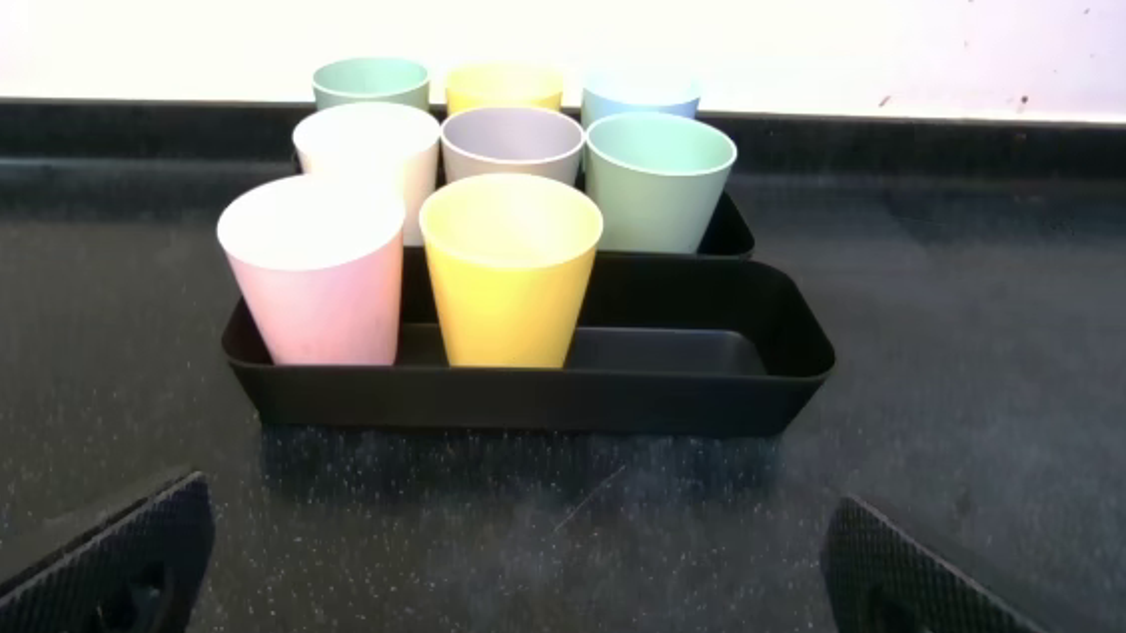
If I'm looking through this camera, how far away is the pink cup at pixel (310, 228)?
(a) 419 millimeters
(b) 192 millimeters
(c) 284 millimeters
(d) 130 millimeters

c

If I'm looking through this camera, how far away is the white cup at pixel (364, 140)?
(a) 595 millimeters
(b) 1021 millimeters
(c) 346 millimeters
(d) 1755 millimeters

c

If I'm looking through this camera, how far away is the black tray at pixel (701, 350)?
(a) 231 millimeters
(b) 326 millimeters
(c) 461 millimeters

b

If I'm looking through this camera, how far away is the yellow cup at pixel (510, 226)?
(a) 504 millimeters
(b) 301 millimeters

b

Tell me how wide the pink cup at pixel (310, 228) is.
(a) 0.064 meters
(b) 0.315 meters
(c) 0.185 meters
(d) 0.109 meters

a

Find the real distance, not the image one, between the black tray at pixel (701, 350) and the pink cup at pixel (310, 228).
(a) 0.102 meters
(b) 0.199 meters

b

